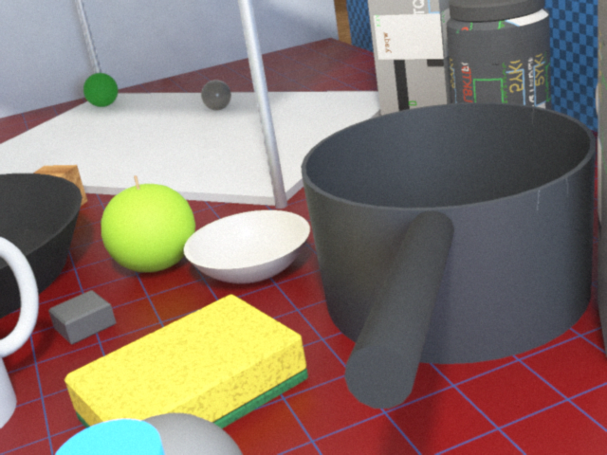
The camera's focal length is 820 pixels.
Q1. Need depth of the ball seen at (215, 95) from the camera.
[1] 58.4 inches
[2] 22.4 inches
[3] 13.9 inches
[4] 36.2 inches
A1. 4

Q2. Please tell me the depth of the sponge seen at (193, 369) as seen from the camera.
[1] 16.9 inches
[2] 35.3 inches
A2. 1

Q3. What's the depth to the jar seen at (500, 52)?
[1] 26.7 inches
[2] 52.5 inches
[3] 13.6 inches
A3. 1

